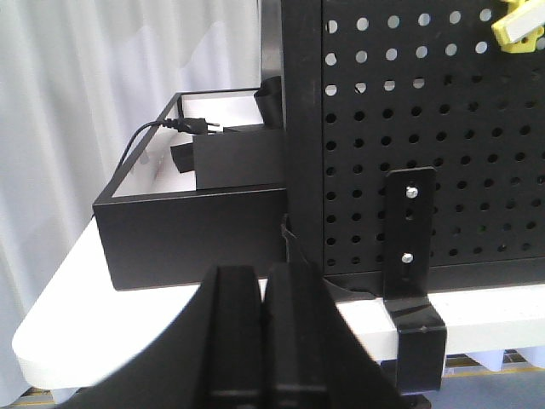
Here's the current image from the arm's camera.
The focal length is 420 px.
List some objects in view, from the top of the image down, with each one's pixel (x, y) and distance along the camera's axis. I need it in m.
1. black perforated metal panel: [412, 83]; 0.230 m
2. black open box: [162, 237]; 0.297 m
3. black metal bracket: [418, 366]; 0.267 m

